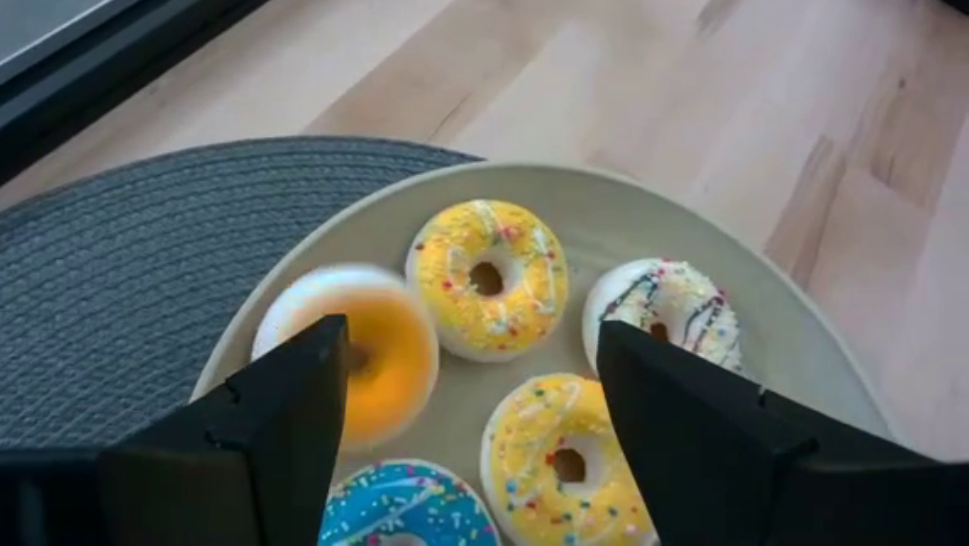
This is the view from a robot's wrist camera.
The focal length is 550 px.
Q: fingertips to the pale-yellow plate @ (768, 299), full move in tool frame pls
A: right: 102 millimeters, down: 23 millimeters and forward: 69 millimeters
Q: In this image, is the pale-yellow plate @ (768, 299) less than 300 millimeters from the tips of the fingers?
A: yes
